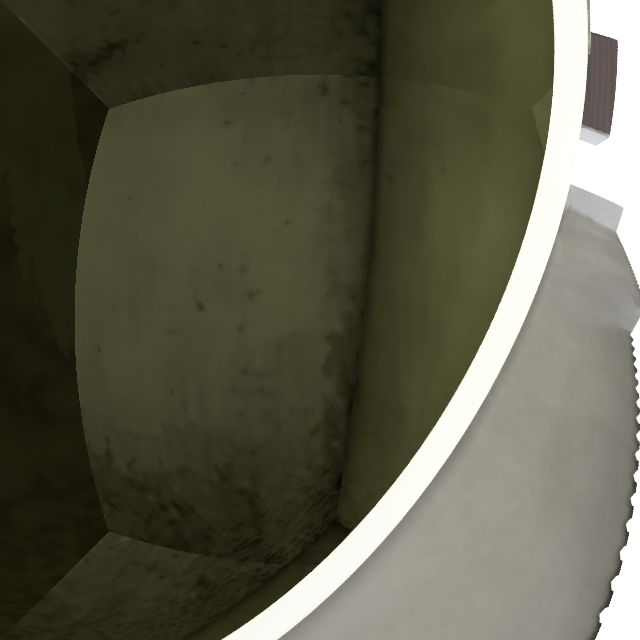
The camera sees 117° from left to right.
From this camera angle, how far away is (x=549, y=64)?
0.09 meters

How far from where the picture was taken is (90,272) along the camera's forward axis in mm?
95

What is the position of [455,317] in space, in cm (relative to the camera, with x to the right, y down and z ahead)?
(9.3, -0.2, 20.0)

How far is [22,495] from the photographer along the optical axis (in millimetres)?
90

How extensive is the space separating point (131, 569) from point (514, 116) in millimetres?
420

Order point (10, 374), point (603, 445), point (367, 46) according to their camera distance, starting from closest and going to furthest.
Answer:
1. point (10, 374)
2. point (367, 46)
3. point (603, 445)

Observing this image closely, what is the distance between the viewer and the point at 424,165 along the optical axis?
0.544 feet

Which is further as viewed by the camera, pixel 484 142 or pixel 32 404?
pixel 484 142

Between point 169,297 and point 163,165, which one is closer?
point 163,165

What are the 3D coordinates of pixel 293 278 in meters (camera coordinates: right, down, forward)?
(-0.016, -0.024, 0.182)

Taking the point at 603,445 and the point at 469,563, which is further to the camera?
the point at 603,445

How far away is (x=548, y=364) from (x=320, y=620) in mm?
1181

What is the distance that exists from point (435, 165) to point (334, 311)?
124 mm

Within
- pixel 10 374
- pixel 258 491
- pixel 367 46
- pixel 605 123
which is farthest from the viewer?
pixel 605 123

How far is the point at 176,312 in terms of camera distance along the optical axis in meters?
0.13

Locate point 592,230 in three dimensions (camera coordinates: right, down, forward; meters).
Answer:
(3.330, -1.094, 2.681)

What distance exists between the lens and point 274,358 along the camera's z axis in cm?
20.2

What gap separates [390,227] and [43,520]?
0.966 ft

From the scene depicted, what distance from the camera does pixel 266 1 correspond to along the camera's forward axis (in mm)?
84

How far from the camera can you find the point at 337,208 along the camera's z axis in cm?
18.2

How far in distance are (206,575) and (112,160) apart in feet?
1.43

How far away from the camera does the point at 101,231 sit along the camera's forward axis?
9.2 cm

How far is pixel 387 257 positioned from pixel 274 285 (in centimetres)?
9.2
